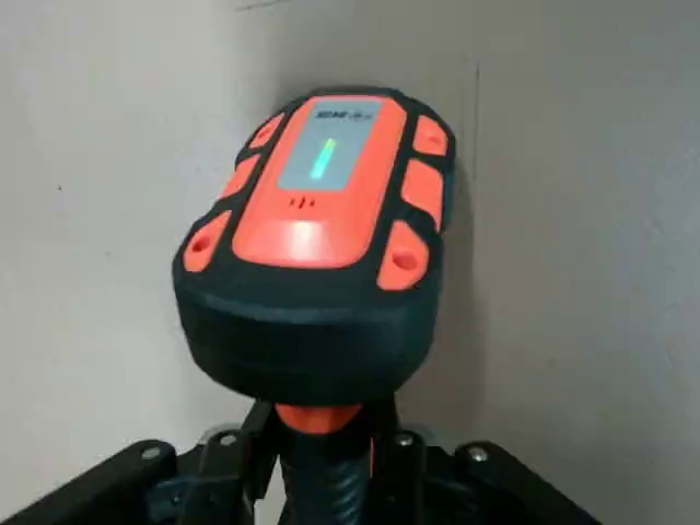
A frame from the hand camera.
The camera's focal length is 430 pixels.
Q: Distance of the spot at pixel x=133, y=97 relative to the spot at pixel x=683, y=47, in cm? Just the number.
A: 20.0
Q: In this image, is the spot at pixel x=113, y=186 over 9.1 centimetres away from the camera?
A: yes
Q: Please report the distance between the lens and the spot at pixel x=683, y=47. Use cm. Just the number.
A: 14.0
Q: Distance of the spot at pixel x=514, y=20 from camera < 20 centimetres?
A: yes
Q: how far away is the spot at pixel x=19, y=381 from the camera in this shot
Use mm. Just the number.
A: 240
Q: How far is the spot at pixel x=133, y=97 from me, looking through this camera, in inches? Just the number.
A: 6.7
